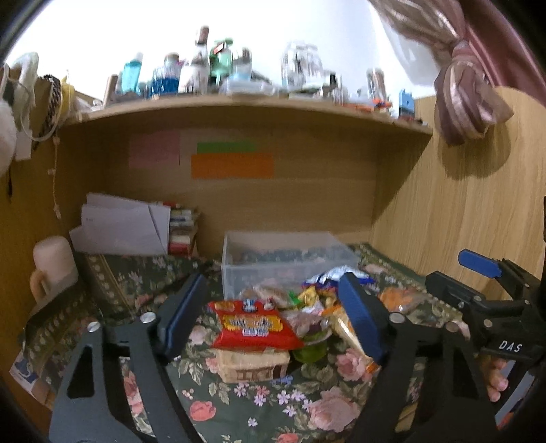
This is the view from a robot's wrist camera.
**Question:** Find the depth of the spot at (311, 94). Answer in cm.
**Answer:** 29

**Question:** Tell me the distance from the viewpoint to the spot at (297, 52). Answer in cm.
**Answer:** 39

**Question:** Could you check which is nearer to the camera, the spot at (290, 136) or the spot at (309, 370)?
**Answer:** spot at (309, 370)

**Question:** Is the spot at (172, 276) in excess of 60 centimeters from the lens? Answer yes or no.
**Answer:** no

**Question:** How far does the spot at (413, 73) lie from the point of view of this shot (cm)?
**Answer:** 37

